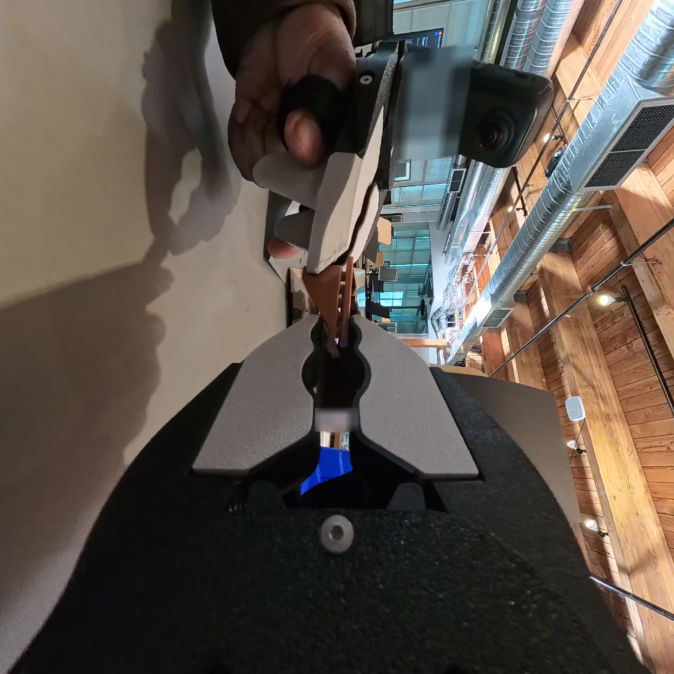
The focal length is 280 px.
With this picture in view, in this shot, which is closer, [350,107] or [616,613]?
[350,107]

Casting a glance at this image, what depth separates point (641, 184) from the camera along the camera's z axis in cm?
257.8

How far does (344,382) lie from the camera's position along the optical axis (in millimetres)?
583

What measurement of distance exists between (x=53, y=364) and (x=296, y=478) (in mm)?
102

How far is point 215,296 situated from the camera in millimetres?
205

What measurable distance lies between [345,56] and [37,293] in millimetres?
179

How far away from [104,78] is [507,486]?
0.683 ft

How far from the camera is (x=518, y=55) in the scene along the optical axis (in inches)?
153.65

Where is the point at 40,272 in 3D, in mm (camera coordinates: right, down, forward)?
(-104, -23, 100)

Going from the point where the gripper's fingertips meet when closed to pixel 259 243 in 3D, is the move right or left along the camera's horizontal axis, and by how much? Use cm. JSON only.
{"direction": "left", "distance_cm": 7.5}

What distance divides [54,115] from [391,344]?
15.0 centimetres

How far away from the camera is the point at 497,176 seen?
4.813 meters

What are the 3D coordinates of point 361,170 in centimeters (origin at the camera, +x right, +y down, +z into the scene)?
(1.2, -7.8, 13.2)

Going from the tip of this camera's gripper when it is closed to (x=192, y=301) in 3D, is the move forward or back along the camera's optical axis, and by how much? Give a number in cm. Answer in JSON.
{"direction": "forward", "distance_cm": 3.4}

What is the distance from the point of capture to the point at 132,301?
0.448ft

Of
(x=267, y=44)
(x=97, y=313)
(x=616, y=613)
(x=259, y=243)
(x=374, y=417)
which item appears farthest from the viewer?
(x=616, y=613)

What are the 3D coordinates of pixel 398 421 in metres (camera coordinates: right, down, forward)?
(0.016, 0.023, 0.076)

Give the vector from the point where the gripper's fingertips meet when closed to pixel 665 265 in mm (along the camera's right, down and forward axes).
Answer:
(2600, -553, 2091)

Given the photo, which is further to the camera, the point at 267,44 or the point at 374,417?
the point at 267,44

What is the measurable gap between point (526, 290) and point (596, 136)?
3082 mm

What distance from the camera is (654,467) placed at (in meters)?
2.607

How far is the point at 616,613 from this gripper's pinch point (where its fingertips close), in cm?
490.9

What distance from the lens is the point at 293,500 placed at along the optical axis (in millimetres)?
236

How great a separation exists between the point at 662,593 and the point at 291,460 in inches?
162.74

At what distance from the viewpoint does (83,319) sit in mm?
114

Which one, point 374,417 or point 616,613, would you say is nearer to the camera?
point 374,417

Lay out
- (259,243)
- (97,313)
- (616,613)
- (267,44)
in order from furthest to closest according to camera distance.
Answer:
1. (616,613)
2. (259,243)
3. (267,44)
4. (97,313)
